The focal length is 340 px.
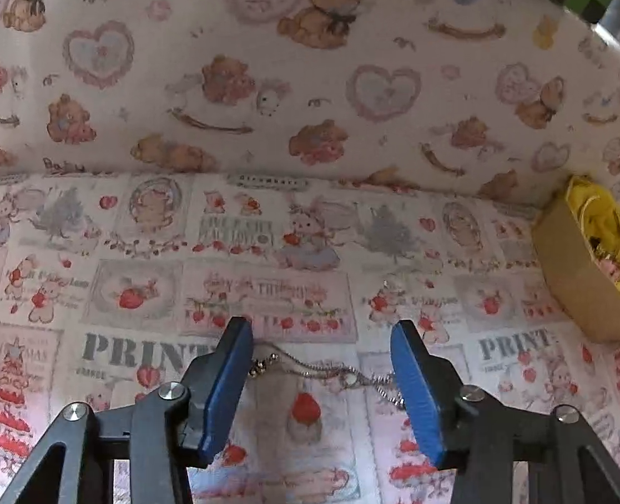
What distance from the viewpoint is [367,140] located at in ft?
0.55

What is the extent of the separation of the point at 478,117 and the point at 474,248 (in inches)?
3.00

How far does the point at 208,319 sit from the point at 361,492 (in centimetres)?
8.8

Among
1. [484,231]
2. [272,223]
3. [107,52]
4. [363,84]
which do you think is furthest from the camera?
[484,231]

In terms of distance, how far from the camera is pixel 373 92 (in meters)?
0.14

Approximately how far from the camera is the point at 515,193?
0.687 feet

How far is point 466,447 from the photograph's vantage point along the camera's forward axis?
0.201 ft

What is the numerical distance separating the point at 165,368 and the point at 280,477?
5.6cm

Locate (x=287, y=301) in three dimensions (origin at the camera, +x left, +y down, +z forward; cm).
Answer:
(1.0, 2.1, 14.2)

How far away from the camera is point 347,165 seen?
0.596 ft

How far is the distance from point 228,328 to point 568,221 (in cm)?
20.2

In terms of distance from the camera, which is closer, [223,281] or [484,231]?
[223,281]

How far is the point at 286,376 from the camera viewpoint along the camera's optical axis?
0.402ft

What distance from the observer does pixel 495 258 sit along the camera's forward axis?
7.25 inches

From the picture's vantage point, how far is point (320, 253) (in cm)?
16.0

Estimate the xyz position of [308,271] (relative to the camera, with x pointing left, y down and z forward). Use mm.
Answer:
(1, 9, 153)
